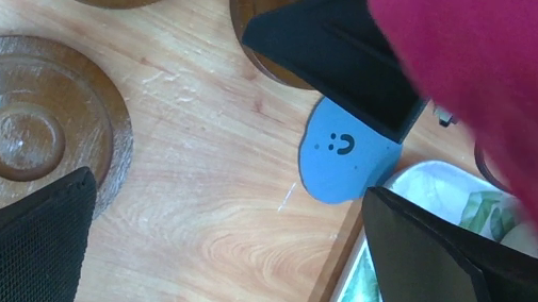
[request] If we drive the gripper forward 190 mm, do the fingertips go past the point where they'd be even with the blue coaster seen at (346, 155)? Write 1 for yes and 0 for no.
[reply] 1
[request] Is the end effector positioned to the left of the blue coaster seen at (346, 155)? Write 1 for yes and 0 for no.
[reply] 1
